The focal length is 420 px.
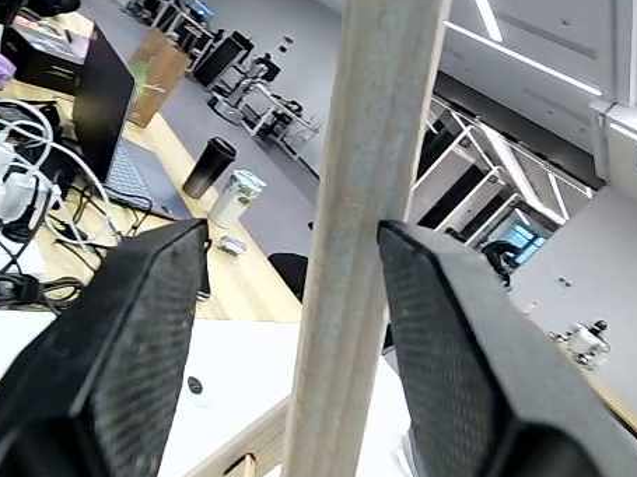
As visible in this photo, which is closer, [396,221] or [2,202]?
[396,221]

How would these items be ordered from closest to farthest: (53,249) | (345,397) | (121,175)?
(345,397) < (53,249) < (121,175)

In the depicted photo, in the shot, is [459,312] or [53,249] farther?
[53,249]

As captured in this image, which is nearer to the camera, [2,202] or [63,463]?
[63,463]

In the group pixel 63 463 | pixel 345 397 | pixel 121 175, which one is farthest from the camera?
pixel 121 175

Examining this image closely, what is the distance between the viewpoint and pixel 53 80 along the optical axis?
3.505ft

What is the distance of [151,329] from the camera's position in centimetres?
6.8

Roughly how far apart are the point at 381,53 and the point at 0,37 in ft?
4.01

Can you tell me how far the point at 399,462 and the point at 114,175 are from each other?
804 mm

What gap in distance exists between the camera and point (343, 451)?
0.13 meters

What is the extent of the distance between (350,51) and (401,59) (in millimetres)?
12

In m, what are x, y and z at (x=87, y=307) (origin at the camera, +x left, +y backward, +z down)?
(0.034, -0.062, 0.010)

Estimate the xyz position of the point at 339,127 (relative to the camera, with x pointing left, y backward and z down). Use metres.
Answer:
(-0.005, -0.099, -0.026)

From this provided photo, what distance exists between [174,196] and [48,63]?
46.2 centimetres

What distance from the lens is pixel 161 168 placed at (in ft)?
3.78

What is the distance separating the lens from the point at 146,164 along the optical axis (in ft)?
3.60

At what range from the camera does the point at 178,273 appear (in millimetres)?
79

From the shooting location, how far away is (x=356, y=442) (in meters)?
0.13

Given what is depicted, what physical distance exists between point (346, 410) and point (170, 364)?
0.07 m

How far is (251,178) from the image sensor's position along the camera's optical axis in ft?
3.63

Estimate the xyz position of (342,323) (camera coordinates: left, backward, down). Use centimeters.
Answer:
(-0.6, -11.8, 2.3)

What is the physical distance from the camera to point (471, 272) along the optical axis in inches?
2.80

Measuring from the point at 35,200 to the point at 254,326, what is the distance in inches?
16.85
